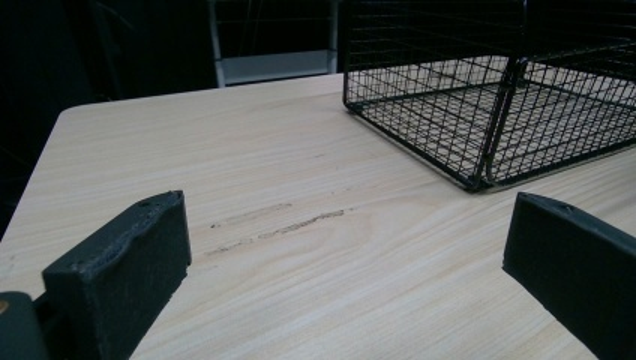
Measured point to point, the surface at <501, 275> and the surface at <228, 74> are 203.1cm apart.
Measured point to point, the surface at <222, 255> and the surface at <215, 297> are 3.1cm apart.
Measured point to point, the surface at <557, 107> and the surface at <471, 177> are 26.5cm apart.
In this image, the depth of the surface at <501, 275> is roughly 18.4cm.
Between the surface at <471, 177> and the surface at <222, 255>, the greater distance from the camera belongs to the surface at <471, 177>.
